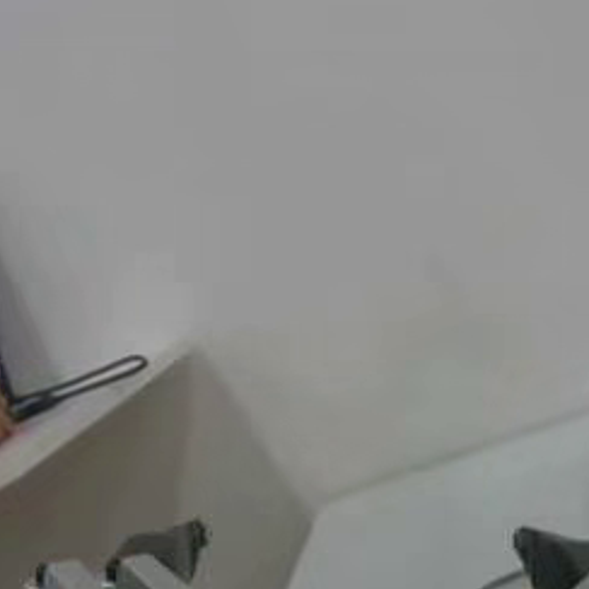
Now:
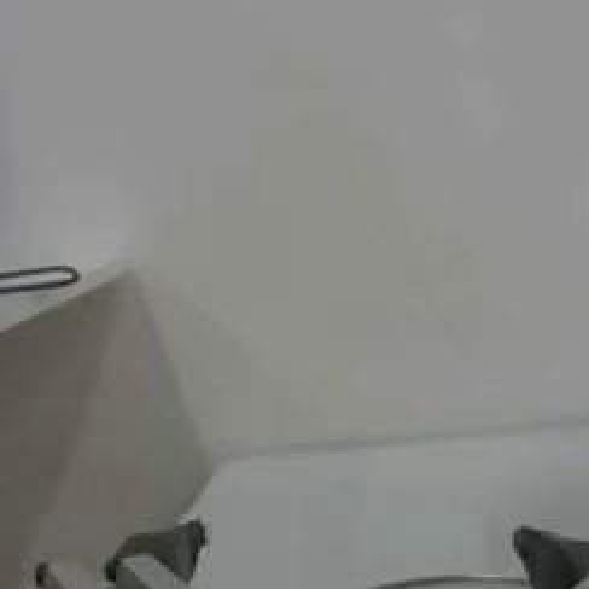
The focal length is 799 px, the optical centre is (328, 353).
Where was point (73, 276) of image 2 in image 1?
[142, 362]
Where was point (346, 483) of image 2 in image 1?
[444, 497]
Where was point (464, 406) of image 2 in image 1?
[542, 397]
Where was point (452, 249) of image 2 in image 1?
[491, 249]
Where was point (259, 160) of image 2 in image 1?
[289, 214]
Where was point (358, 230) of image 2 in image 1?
[397, 255]
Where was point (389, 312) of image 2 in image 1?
[446, 324]
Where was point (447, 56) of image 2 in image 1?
[439, 72]
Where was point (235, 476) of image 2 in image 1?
[338, 516]
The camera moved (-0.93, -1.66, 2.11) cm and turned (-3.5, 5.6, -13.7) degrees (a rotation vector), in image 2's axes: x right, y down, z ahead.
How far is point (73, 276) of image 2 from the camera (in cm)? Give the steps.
Match in image 1: (142, 362)
Lens distortion: small
Corrected for the turn = (142, 362) rotated by (3.5, -5.6, 13.7) degrees = (67, 258)
Shift in y = 258 - 276 = -18 px
Pixels from centre = 258 - 353 = -95 px
Depth = (focal length * move down - pixels from centre * move ahead) / shift = (799 * (-1.66) - (-95) * 2.11) / (-18) = (-1326.34 - (-200.45)) / (-18) = -1125.89 / (-18) = 62.5 cm
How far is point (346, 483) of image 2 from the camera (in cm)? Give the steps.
Match in image 1: (444, 497)
Lens distortion: small
Corrected for the turn = (444, 497) rotated by (3.5, -5.6, 13.7) degrees = (334, 460)
Shift in y = 460 - 483 = -23 px
Pixels from centre = 460 - 353 = 107 px
Depth = (focal length * move down - pixels from centre * move ahead) / shift = (799 * (-1.66) - 107 * 2.11) / (-23) = (-1326.34 - 225.77) / (-23) = -1552.11 / (-23) = 67.5 cm
